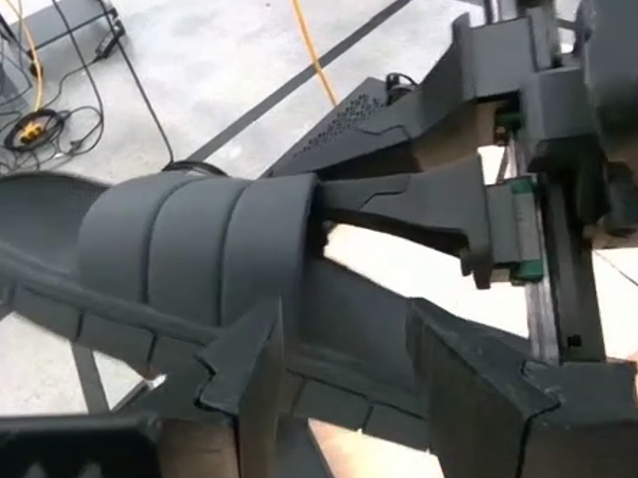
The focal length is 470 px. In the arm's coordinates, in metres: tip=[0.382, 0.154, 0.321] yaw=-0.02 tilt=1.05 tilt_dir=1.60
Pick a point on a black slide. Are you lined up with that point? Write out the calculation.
Black slide: at (167, 280)
Where the gripper would land if lowered straight down: (346, 386)
Error right in the picture: about -0.049 m
Error up in the picture: about 0.020 m
Picture right, in the arm's axes = (cos(yaw), sin(yaw)) = (cos(-0.02), sin(-0.02)) = (1.000, -0.020)
Picture up, in the arm's axes = (-sin(yaw), cos(yaw)) = (0.020, 1.000)
Move = error right * picture right + error up * picture up = -0.049 * (1.000, -0.020) + 0.020 * (0.020, 1.000) = (-0.049, 0.021) m
New position = tip + move = (0.382, 0.154) + (-0.049, 0.021) = (0.333, 0.175) m
Length of the move = sqrt((-0.049)^2 + 0.021^2) = 0.053 m
Lined up (within 0.02 m)? 0.053 >= 0.02, so no
